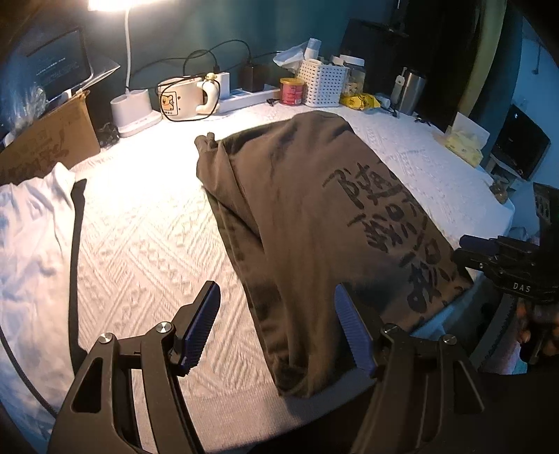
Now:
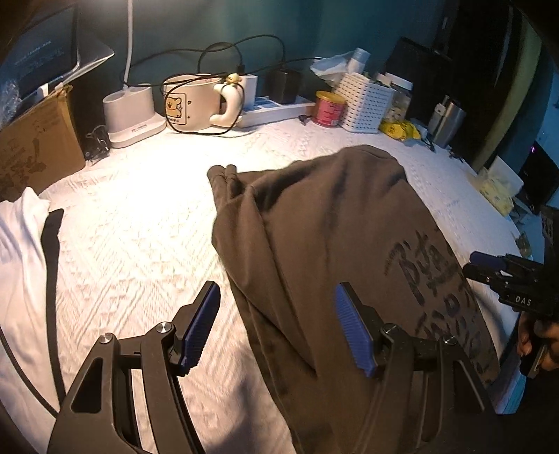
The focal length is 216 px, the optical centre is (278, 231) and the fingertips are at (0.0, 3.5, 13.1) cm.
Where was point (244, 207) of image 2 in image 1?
[217, 153]
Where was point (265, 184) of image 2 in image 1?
[231, 138]
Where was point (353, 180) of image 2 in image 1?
[301, 133]
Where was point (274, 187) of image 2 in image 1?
[238, 139]
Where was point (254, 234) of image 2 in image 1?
[223, 165]
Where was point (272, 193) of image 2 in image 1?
[237, 143]
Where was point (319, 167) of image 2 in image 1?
[275, 127]
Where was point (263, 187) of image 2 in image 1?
[230, 140]
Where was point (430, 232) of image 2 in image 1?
[372, 164]
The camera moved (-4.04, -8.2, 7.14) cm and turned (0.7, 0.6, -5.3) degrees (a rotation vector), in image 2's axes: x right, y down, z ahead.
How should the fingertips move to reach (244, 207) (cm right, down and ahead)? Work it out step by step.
Match in image 1: (217, 153)
Lens distortion: too large to triangulate
Depth by eye ~ 18.0 cm
Right of the camera = (x - centre x) * depth / focal length = (244 - 278) * 18.0 / 216 = -2.8 cm
Down from the camera = (y - centre y) * depth / focal length = (207 - 231) * 18.0 / 216 = -2.0 cm
From the fingertips = (right, down, depth) - fingertips = (-2.8, -2.0, 18.0) - (0.0, 3.5, 13.1) = (-2.8, -5.5, 4.9) cm
Would the fingertips close on that exact spot? no
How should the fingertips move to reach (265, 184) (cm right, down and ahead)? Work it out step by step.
Match in image 1: (231, 138)
Lens distortion: too large to triangulate
Depth by eye ~ 19.0 cm
Right of the camera = (x - centre x) * depth / focal length = (265 - 278) * 19.0 / 216 = -1.1 cm
Down from the camera = (y - centre y) * depth / focal length = (184 - 231) * 19.0 / 216 = -4.1 cm
From the fingertips = (right, down, depth) - fingertips = (-1.1, -4.1, 19.0) - (0.0, 3.5, 13.1) = (-1.1, -7.6, 5.9) cm
Would the fingertips close on that exact spot? no
